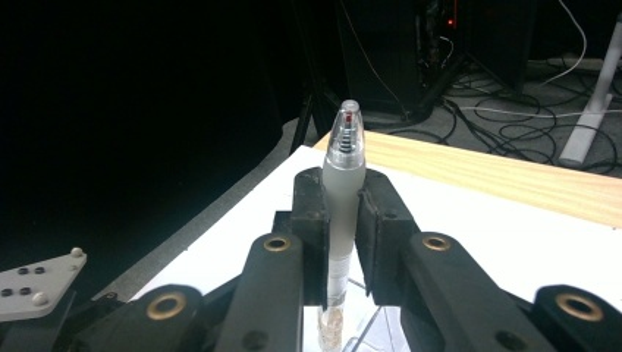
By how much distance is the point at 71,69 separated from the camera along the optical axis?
2.734ft

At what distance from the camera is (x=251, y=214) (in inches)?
17.12

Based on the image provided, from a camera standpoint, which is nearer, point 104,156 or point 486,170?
point 486,170

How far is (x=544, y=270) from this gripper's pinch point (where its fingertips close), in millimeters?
269

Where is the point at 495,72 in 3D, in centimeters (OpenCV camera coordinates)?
(85.9, -47.9, 147.4)

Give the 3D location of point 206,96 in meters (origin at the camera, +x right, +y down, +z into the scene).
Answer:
(-0.366, -0.279, 1.117)

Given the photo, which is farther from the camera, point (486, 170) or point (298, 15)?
point (298, 15)

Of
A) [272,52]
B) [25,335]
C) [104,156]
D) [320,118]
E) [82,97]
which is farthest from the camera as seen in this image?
[320,118]

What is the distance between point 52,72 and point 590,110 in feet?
6.110

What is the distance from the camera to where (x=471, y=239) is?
320 millimetres

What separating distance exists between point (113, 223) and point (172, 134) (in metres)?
0.343

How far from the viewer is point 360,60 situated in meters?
1.455

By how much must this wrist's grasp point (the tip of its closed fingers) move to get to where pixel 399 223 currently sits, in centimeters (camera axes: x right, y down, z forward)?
(1.2, 0.5, -3.7)

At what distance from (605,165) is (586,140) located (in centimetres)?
12.1

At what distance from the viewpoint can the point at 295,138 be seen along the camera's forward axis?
4.855ft

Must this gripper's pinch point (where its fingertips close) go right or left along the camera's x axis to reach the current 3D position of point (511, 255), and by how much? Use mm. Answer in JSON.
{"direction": "right", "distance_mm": 179}

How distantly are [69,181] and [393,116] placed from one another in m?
1.344

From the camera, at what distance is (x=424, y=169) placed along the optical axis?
17.48 inches

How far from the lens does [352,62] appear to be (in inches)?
57.82

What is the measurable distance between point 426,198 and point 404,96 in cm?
123.5

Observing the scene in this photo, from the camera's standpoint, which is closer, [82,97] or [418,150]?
[418,150]

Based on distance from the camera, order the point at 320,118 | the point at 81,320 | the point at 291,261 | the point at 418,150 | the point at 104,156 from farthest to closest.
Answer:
the point at 320,118 > the point at 104,156 > the point at 418,150 > the point at 81,320 > the point at 291,261

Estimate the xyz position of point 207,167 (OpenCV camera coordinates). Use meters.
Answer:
(-0.388, -0.028, 1.203)

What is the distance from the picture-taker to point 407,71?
1.425m

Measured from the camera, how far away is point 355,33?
1382 mm

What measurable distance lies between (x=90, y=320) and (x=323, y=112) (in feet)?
4.296

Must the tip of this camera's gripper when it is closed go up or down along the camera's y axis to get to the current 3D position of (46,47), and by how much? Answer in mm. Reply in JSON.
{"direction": "up", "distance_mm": 326}
